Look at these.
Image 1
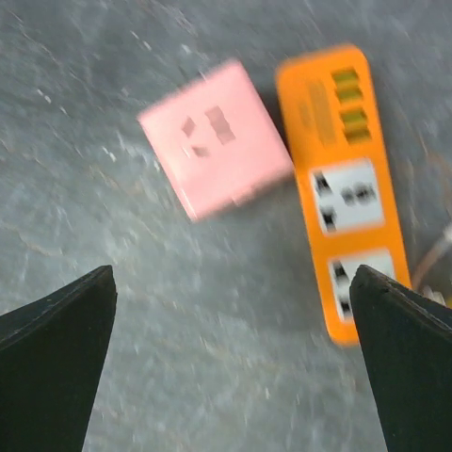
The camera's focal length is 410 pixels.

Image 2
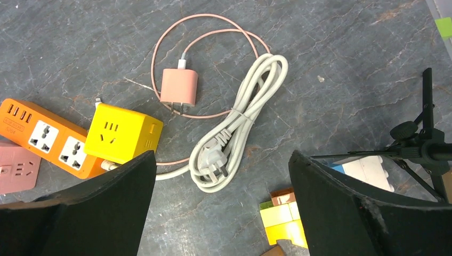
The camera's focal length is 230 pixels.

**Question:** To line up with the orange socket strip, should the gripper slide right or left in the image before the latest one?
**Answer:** Right

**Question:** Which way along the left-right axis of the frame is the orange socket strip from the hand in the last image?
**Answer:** Left

